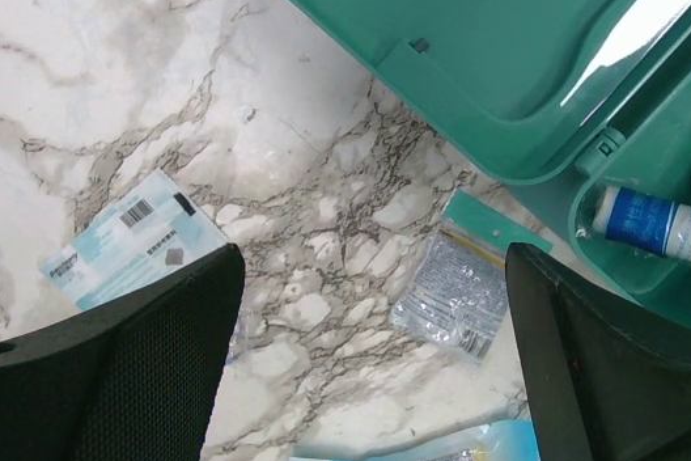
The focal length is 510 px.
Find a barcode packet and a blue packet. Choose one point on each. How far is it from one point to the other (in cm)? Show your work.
Barcode packet: pixel (152, 233), depth: about 31.3 cm
Blue packet: pixel (487, 460), depth: about 34.9 cm
Difference across the image: about 26.4 cm
Depth difference = 34.9 - 31.3 = 3.6 cm
Straight-line distance = sqrt(difference across the image^2 + depth difference^2) = sqrt(26.4^2 + 3.6^2) = 26.6 cm
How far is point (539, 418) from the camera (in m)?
0.12
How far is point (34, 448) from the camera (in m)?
0.06
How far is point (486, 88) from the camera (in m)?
0.22
